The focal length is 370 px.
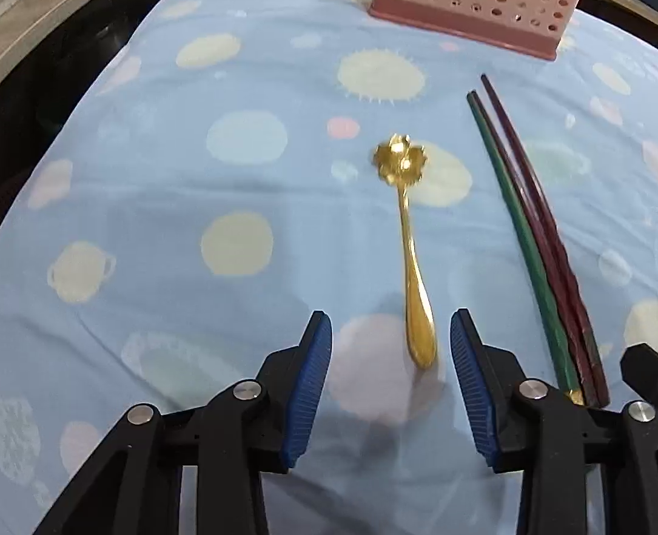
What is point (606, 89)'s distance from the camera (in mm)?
249

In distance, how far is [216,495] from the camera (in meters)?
0.06

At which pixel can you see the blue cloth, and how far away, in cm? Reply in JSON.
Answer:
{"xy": [147, 168], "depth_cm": 19.3}

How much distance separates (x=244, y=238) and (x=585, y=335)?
169 mm

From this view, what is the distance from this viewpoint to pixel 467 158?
0.20 meters

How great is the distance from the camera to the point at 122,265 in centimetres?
16.5

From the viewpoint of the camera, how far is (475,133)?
0.689 ft

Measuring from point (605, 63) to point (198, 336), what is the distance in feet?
1.47

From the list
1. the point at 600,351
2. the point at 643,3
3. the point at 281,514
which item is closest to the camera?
the point at 281,514

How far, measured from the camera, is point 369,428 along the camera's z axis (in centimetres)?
13.5

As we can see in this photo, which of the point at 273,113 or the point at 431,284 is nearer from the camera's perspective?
the point at 431,284

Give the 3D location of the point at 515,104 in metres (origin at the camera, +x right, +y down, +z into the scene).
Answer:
(0.132, -0.117, 0.225)

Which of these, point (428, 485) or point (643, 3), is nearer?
point (428, 485)

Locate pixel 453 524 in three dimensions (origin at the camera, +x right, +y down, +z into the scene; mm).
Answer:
(43, 103, 115)

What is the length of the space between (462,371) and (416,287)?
62mm

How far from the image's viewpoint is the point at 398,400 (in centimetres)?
14.0

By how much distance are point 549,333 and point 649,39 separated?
35.85 inches

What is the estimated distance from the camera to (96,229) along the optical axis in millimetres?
174
